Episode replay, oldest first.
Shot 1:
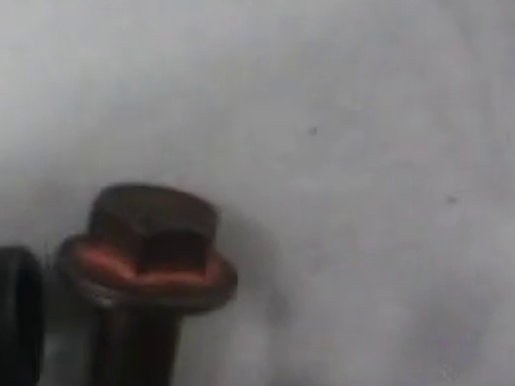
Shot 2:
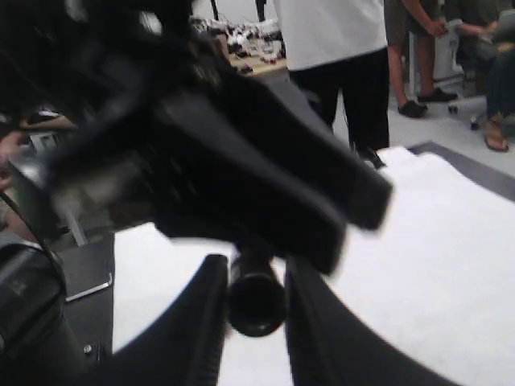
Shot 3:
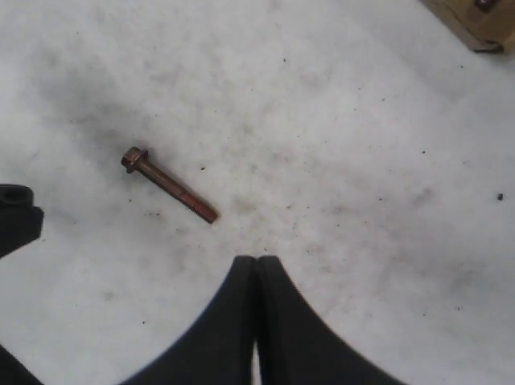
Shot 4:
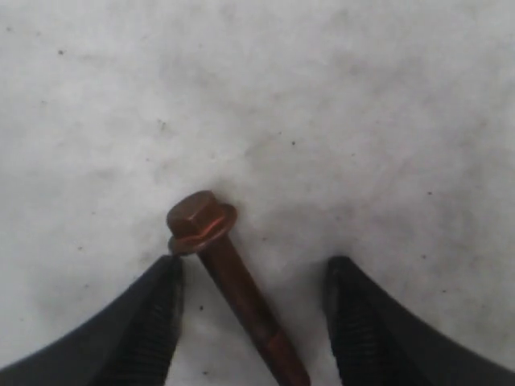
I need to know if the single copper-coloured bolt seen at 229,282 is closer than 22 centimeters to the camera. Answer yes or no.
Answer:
yes
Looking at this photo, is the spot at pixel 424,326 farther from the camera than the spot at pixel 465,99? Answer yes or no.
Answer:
no
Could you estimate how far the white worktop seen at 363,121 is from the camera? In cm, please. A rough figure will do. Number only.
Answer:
11
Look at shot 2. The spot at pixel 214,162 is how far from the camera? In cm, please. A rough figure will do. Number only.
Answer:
15
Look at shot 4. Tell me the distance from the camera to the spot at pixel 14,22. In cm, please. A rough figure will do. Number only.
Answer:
10
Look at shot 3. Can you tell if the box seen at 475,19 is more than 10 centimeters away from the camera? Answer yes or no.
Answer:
yes
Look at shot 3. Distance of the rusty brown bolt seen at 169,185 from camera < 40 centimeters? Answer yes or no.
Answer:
yes
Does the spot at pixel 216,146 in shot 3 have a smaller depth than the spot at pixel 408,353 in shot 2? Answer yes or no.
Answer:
yes
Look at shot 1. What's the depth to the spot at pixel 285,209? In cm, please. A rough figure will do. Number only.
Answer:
12
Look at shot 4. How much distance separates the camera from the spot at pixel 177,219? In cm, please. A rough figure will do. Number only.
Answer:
10
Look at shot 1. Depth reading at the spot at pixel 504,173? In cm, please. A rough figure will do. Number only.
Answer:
12
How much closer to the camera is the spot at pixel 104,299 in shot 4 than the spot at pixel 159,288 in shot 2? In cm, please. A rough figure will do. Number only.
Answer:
44
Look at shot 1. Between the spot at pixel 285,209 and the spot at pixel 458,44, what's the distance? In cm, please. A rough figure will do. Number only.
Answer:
3
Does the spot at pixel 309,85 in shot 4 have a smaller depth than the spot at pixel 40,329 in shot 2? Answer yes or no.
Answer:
yes
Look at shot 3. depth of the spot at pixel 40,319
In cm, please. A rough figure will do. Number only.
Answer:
33
